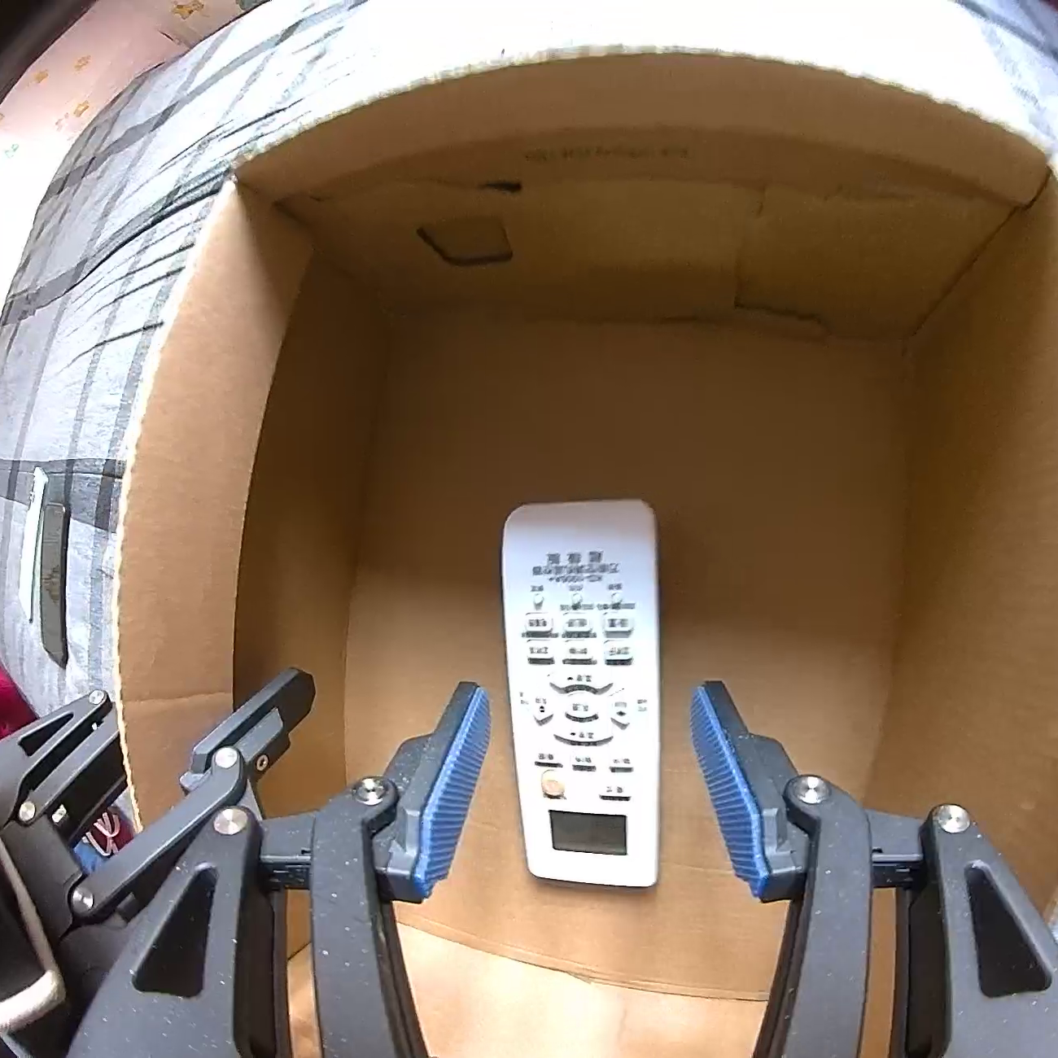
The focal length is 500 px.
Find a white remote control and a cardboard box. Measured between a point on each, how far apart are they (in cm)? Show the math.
White remote control: at (577, 563), depth ≈ 14.9 cm
Cardboard box: at (803, 310), depth ≈ 14.6 cm
Offset in the image plane ≈ 11.7 cm
Depth offset = 14.9 - 14.6 = 0.3 cm
Straight-line distance = √(offset in the image plane² + depth offset²) = √(11.7² + 0.3²) = 11.7 cm
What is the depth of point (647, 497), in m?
0.17
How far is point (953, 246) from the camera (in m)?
0.09
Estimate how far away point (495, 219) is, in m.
0.12
